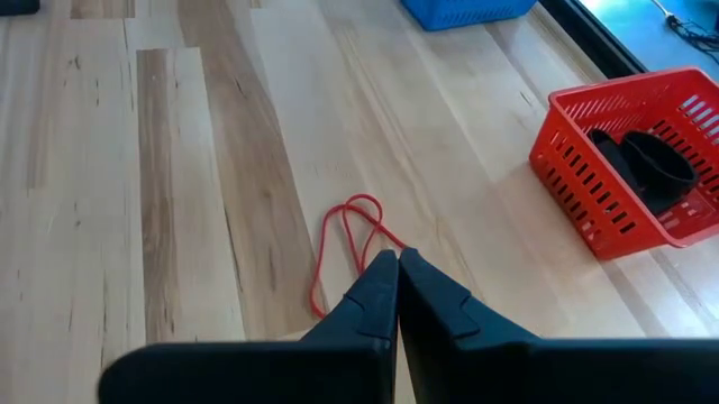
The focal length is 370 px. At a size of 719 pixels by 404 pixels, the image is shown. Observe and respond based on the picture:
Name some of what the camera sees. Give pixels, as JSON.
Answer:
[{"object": "red basket", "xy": [629, 168]}, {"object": "loose red band", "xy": [351, 242]}]

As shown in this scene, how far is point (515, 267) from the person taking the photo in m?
0.23

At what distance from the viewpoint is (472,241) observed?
0.23 meters

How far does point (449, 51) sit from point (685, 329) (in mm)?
271

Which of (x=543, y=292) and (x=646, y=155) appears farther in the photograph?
(x=646, y=155)

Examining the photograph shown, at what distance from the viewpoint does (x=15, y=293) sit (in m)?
0.17

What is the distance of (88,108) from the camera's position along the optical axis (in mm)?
234

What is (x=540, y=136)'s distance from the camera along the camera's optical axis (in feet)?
0.82

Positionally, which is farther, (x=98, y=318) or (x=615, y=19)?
(x=615, y=19)

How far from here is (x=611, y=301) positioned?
225 millimetres

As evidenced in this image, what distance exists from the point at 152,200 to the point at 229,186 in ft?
0.14

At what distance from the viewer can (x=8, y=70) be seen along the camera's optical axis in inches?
9.43

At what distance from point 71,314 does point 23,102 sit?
150 mm

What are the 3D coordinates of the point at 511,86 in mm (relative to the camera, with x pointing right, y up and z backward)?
(127, 102, -319)

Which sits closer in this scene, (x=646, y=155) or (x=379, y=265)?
(x=379, y=265)

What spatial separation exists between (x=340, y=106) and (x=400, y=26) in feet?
0.41

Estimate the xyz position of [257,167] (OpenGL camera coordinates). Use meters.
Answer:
(-0.069, 0.022, -0.232)

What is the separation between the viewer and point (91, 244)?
0.624 feet
